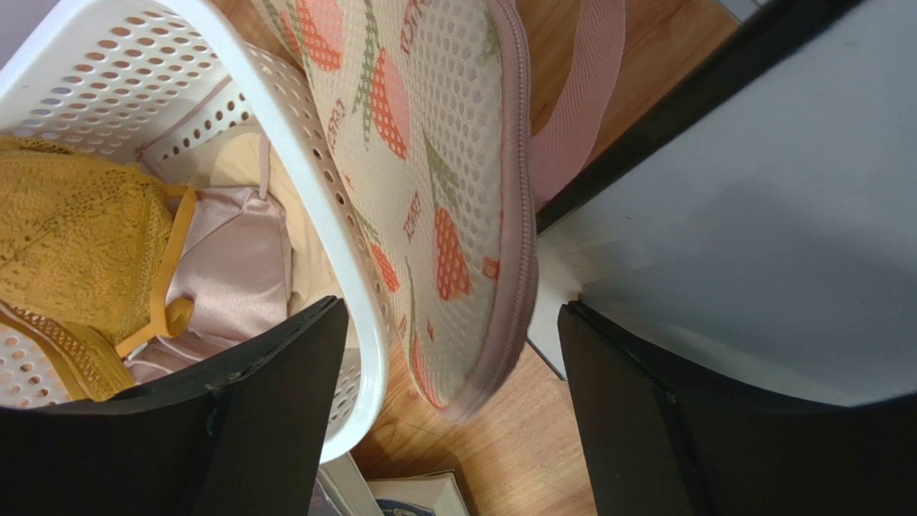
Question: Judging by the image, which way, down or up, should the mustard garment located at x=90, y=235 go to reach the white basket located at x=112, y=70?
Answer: up

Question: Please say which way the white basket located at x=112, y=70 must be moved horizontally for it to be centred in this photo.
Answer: right

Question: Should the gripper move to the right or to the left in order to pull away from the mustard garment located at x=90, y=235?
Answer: right

